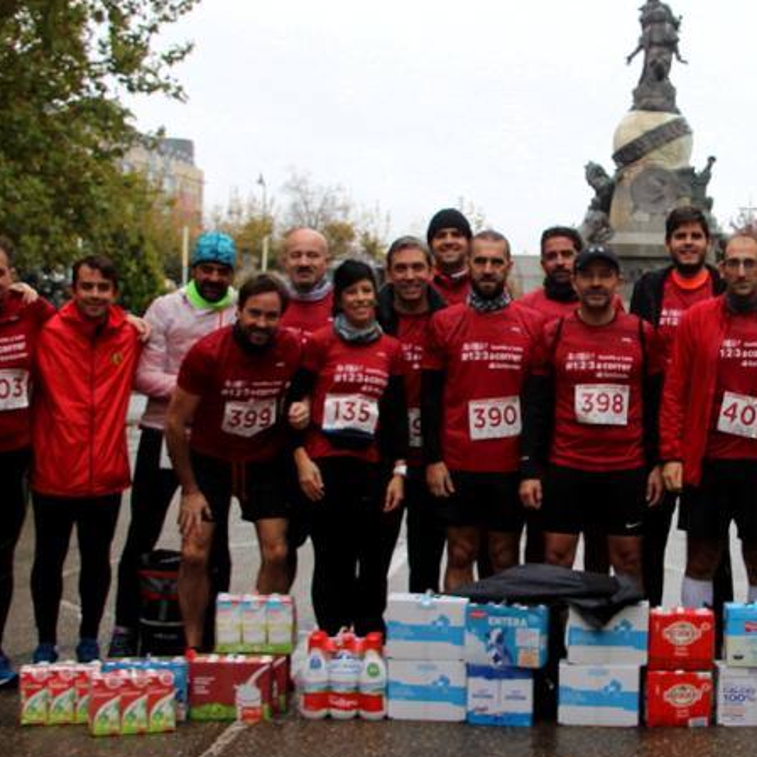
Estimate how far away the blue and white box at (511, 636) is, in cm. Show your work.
Edge pixels: (464, 636), (548, 636)
Actual span ≈ 34.2 cm
Span in pixels = 548 - 464 = 84 px
Focal length ≈ 1520 px
Depth = focal length · actual span / span in pixels = 1520 · 34.2 / 84 = 618.9 cm
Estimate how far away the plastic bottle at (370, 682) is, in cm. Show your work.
Edge pixels: (373, 634), (371, 720)
Actual span ≈ 35.3 cm
Span in pixels = √((373 - 371)² + (720 - 634)²) = 86 px
Depth = focal length · actual span / span in pixels = 1520 · 35.3 / 86 = 623.9 cm
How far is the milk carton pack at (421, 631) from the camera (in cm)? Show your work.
Edge pixels: (385, 626), (466, 626)
Actual span ≈ 32.9 cm
Span in pixels = 466 - 385 = 81 px
Depth = focal length · actual span / span in pixels = 1520 · 32.9 / 81 = 617.4 cm
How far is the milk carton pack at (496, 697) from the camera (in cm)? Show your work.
Edge pixels: (466, 697), (534, 697)
Actual span ≈ 27.6 cm
Span in pixels = 534 - 466 = 68 px
Depth = focal length · actual span / span in pixels = 1520 · 27.6 / 68 = 616.9 cm
